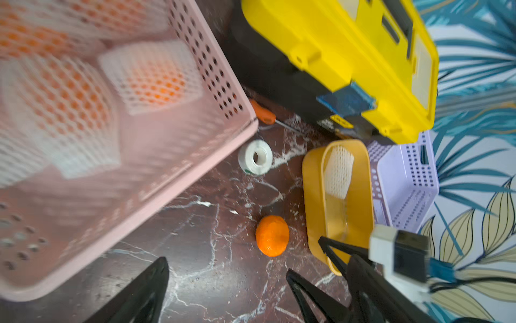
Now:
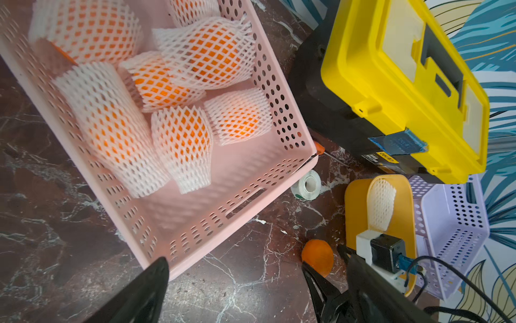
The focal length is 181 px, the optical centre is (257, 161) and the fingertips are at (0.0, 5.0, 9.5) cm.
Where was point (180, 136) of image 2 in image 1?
[41, 97]
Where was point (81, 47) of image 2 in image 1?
out of view
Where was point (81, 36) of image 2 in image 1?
out of view
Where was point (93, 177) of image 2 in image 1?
out of view
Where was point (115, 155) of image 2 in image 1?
out of view
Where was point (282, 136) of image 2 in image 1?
[219, 101]
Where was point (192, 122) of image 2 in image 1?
[61, 78]
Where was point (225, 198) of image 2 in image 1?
[150, 180]
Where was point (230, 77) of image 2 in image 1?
[128, 19]
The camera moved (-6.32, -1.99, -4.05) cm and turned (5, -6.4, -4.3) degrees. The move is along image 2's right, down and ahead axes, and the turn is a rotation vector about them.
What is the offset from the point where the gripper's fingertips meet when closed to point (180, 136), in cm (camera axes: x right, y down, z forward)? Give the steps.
Same point in image 1: (41, 97)
Lens distortion: small
With the camera's turn undone = (41, 97) rotated by (-5, 6.4, 4.3) degrees = (93, 107)
Disparity in x = 93 - 180 = -87 px
Pixels from centre = 93 - 257 = -164 px
Depth = (focal length * move right - pixels from centre * move ahead) / disparity = (181 * (-6.32) - (-164) * (-4.05)) / (-87) = (-1143.92 - 664.2) / (-87) = -1808.12 / (-87) = 20.8 cm
Right of the camera ~ -8.9 cm
Down from the camera ~ -2.7 cm
Offset = (right, down, depth) - fingertips = (-8.9, -2.7, 20.8) - (0.0, 5.0, 9.5) = (-8.9, -7.7, 11.3) cm
If I closed now, would that point be between the fingertips? no
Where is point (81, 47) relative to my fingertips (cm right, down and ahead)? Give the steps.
Same point in image 1: out of view, so can't triangulate
Depth by eye ~ 17.1 cm
Right of the camera ~ -16.7 cm
Down from the camera ~ -10.1 cm
Offset = (right, down, depth) - fingertips = (-16.7, -10.1, 17.1) - (0.0, 5.0, 9.5) = (-16.7, -15.1, 7.6) cm
If I closed now, would that point be between the fingertips? no
